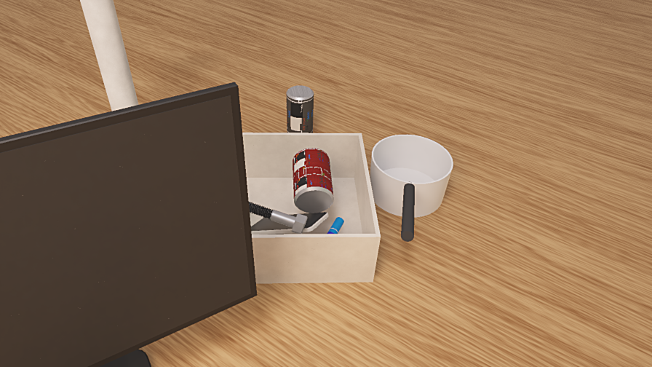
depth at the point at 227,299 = 0.64 meters.
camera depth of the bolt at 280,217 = 0.81 meters.
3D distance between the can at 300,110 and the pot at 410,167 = 0.29 meters.
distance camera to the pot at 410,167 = 1.10 meters.
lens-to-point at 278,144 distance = 1.01 meters.
